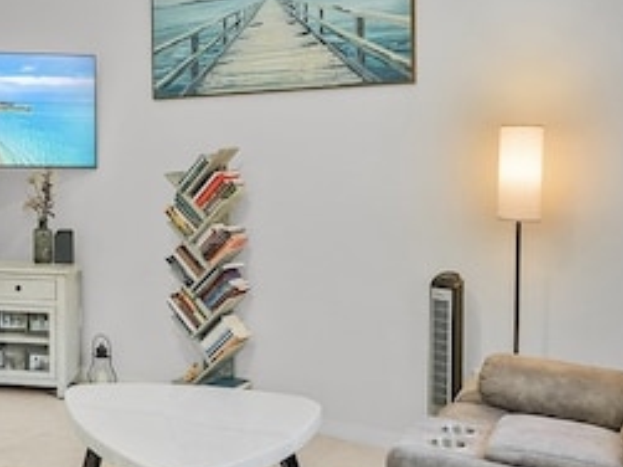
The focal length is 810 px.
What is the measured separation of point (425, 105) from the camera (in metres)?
3.64

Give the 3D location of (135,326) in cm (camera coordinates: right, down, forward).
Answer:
(-98, 52, 444)

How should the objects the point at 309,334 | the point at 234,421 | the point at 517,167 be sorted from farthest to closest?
the point at 309,334, the point at 517,167, the point at 234,421

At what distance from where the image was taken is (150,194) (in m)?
4.33

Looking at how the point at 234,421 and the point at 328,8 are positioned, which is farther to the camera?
the point at 328,8

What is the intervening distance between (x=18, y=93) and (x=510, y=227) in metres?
2.63

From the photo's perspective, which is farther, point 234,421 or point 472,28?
point 472,28

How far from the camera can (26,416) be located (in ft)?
13.0

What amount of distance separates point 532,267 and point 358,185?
2.61 ft

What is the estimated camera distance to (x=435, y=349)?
349cm

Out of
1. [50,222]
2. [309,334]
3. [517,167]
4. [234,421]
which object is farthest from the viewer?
[50,222]

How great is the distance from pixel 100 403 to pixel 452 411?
3.85 feet

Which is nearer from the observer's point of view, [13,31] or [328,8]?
[328,8]

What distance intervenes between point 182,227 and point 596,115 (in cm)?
189

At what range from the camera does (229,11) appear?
401 cm

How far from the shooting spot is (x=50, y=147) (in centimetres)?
435

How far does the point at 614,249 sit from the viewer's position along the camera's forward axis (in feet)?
11.1

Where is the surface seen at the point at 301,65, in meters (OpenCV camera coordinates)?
(-0.06, -0.79, 3.86)

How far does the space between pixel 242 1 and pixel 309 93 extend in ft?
1.93

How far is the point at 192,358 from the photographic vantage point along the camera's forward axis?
431 cm

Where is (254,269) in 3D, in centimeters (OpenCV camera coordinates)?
(-29, 17, 403)

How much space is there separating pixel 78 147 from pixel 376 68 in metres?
1.72

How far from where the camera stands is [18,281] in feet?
14.1
